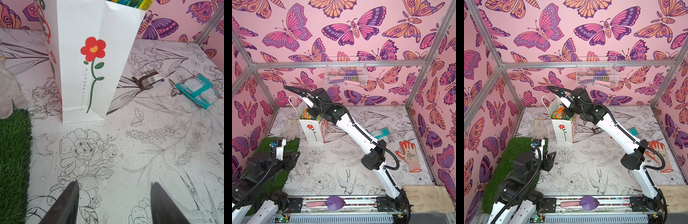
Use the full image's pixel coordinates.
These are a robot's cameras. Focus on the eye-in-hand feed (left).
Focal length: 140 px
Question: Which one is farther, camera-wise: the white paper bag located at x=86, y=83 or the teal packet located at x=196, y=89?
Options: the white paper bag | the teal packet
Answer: the teal packet

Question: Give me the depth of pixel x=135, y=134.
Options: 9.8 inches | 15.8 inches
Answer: 15.8 inches

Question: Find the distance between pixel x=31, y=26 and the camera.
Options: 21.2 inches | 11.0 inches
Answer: 21.2 inches

